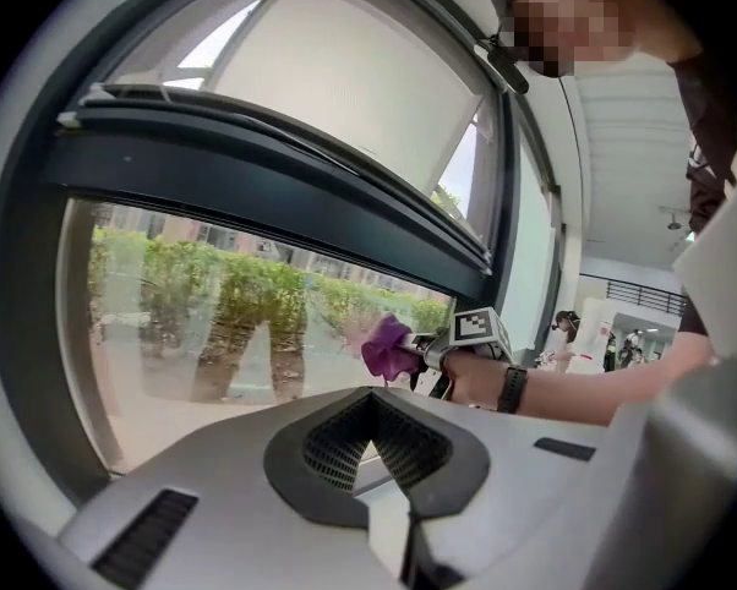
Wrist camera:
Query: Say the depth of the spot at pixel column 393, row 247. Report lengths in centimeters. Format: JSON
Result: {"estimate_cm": 27.3}
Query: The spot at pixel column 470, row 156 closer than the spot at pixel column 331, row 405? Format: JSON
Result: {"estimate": false}
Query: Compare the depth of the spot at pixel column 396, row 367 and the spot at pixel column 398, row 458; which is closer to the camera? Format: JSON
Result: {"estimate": "spot at pixel column 398, row 458"}
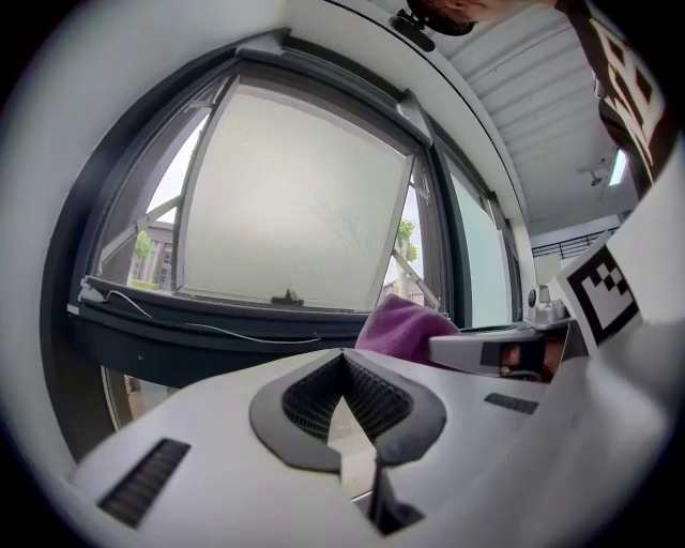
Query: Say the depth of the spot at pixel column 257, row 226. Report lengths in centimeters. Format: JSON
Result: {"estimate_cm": 47.6}
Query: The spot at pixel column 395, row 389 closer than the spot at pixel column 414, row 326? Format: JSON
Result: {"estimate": true}
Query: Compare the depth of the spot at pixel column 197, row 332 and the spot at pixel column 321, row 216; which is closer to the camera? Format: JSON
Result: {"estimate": "spot at pixel column 197, row 332"}
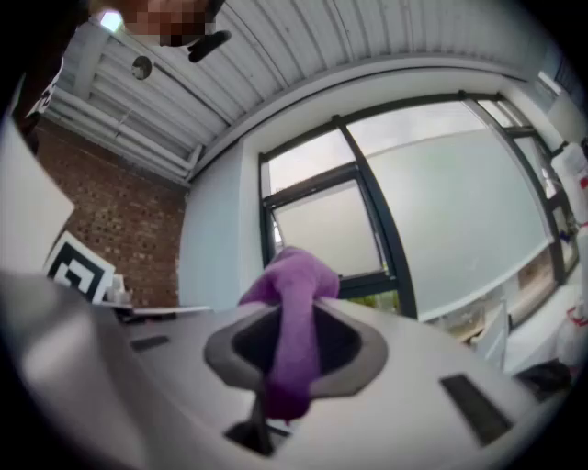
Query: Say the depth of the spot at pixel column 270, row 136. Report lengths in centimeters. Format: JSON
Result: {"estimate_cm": 127.6}
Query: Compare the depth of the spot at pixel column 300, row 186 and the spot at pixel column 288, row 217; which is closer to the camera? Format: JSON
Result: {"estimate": "spot at pixel column 300, row 186"}
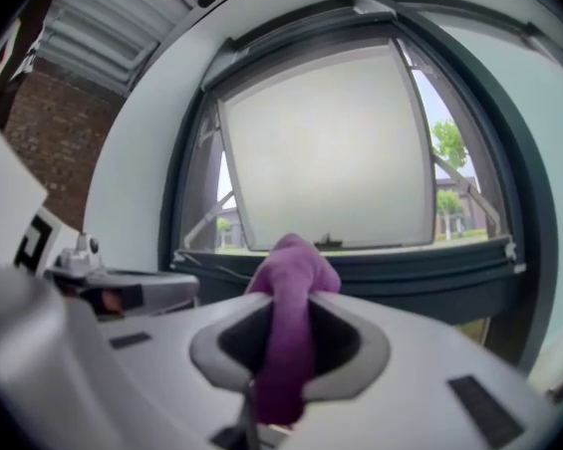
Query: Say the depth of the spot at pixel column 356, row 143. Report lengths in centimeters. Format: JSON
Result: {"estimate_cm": 44.0}
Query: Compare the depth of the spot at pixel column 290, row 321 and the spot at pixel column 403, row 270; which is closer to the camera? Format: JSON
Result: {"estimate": "spot at pixel column 290, row 321"}
